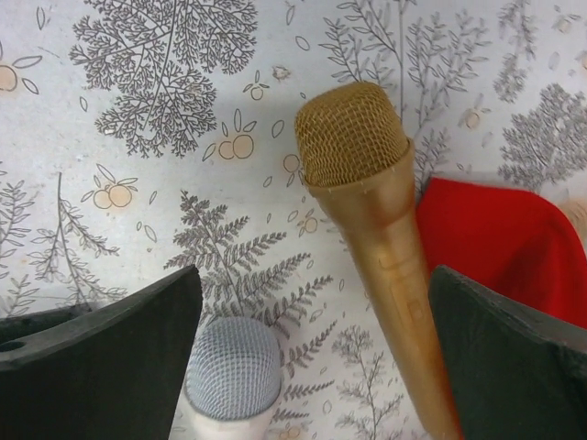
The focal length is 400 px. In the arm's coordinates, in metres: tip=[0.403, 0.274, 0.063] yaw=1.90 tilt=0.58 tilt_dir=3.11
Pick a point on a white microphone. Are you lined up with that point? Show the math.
White microphone: at (233, 382)
Going straight down, the gripper lands at: (290, 225)
Error right in the picture ≈ -0.034 m
Error up in the picture ≈ -0.057 m
Picture right, in the arm's axes = (cos(yaw), sin(yaw)) = (cos(1.90), sin(1.90)) = (-0.323, 0.946)
Picture up, in the arm's axes = (-sin(yaw), cos(yaw)) = (-0.946, -0.323)
Move = error right × picture right + error up × picture up = -0.034 × (-0.323, 0.946) + (-0.057) × (-0.946, -0.323) = (0.065, -0.014) m
Target = tip + move = (0.403, 0.274) + (0.065, -0.014) = (0.468, 0.260) m
Length of the move = √(0.065² + (-0.014)²) = 0.066 m
Lined up (within 0.02 m)? 0.066 ≥ 0.02, so no
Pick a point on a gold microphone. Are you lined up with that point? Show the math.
Gold microphone: at (357, 150)
Going straight down, the gripper lands at: (290, 225)
Error right in the picture ≈ 0.019 m
Error up in the picture ≈ 0.043 m
Picture right, in the arm's axes = (cos(yaw), sin(yaw)) = (cos(1.90), sin(1.90)) = (-0.323, 0.946)
Picture up, in the arm's axes = (-sin(yaw), cos(yaw)) = (-0.946, -0.323)
Move = error right × picture right + error up × picture up = 0.019 × (-0.323, 0.946) + 0.043 × (-0.946, -0.323) = (-0.047, 0.004) m
Target = tip + move = (0.403, 0.274) + (-0.047, 0.004) = (0.356, 0.278) m
Length of the move = √((-0.047)² + 0.004²) = 0.047 m
Lined up (within 0.02 m)? 0.047 ≥ 0.02, so no
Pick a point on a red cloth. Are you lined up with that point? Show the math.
Red cloth: at (497, 233)
Going straight down, the gripper lands at: (290, 225)
Error right in the picture ≈ 0.113 m
Error up in the picture ≈ -0.011 m
Picture right, in the arm's axes = (cos(yaw), sin(yaw)) = (cos(1.90), sin(1.90)) = (-0.323, 0.946)
Picture up, in the arm's axes = (-sin(yaw), cos(yaw)) = (-0.946, -0.323)
Move = error right × picture right + error up × picture up = 0.113 × (-0.323, 0.946) + (-0.011) × (-0.946, -0.323) = (-0.026, 0.110) m
Target = tip + move = (0.403, 0.274) + (-0.026, 0.110) = (0.377, 0.384) m
Length of the move = √((-0.026)² + 0.110²) = 0.113 m
Lined up (within 0.02 m)? 0.113 ≥ 0.02, so no
